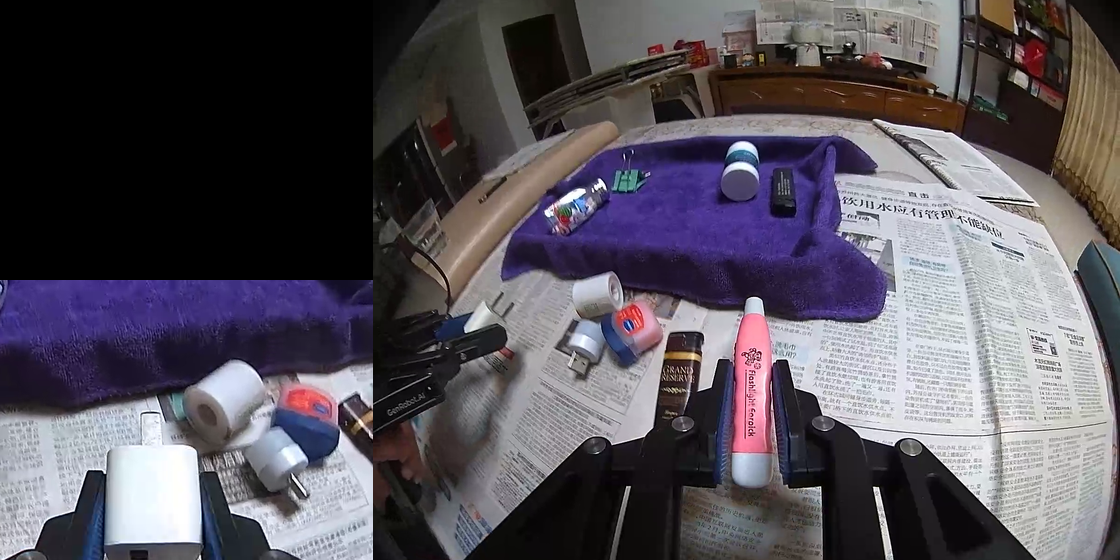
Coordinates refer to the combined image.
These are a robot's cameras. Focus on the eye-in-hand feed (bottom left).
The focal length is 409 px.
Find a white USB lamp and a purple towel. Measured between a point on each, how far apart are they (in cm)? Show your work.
White USB lamp: at (276, 459), depth ≈ 17.2 cm
Purple towel: at (124, 310), depth ≈ 25.1 cm
Difference across the image ≈ 10.6 cm
Depth difference = 25.1 - 17.2 = 7.9 cm
Total distance = sqrt(difference across the image^2 + depth difference^2) = sqrt(10.6^2 + 7.9^2) = 13.2 cm
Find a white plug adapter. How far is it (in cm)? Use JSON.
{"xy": [152, 503], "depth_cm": 10.0}
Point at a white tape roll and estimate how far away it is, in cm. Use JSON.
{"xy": [223, 398], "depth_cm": 18.1}
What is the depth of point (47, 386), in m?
0.188
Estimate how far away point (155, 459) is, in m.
0.107
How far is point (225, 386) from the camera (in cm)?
18.6
